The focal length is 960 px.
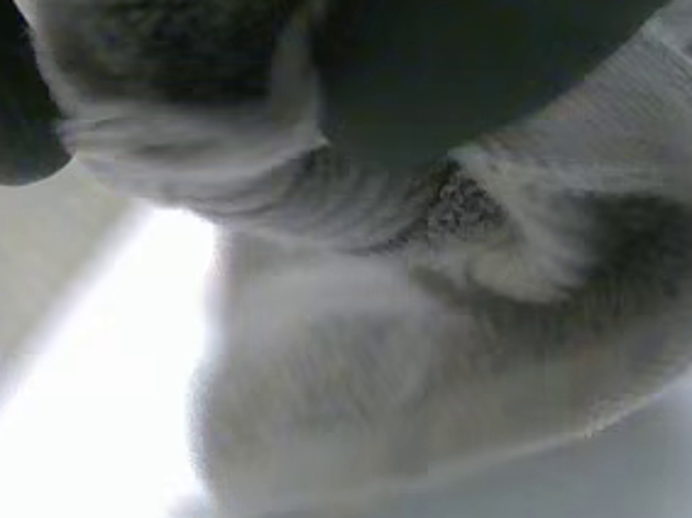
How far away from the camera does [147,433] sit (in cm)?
49.4

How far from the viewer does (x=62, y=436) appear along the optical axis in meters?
0.54

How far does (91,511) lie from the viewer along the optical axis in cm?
48.3

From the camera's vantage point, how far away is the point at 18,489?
0.54 meters

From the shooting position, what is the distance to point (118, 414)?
20.45 inches
